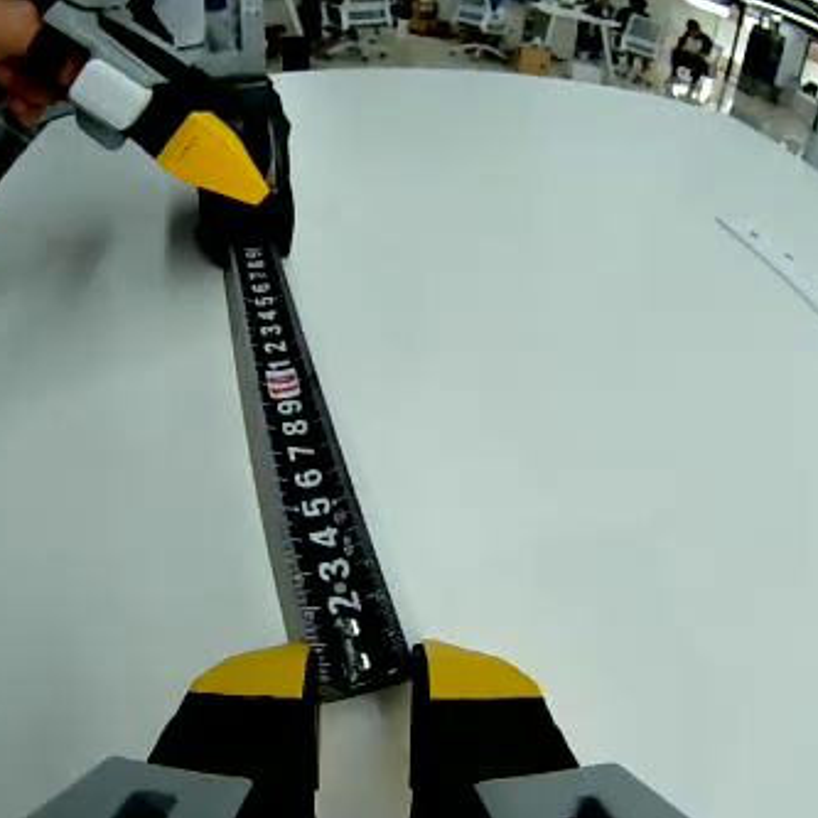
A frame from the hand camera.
Hey, how wide's the black tape measure at pixel (325, 561) in inches?

1.0in.

How far is the black tape measure at pixel (325, 561) from where the picture was taken?
A) 8.2in
B) 5.0in

B)

